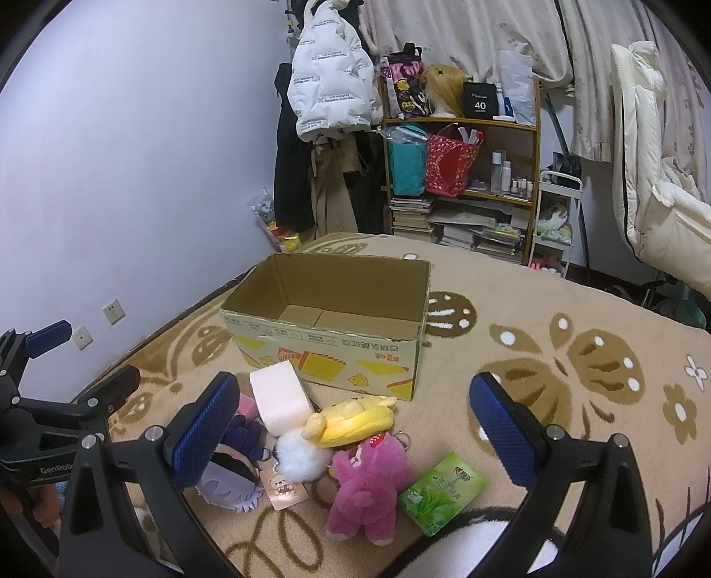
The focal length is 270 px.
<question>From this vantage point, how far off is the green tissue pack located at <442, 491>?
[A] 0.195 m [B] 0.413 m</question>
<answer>[A] 0.195 m</answer>
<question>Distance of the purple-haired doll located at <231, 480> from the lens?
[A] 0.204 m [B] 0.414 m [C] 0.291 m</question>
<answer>[A] 0.204 m</answer>
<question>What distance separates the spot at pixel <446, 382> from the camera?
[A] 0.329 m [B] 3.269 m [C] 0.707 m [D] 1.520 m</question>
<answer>[A] 0.329 m</answer>
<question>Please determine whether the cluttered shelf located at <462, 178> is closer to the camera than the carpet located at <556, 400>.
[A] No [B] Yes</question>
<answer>[A] No</answer>
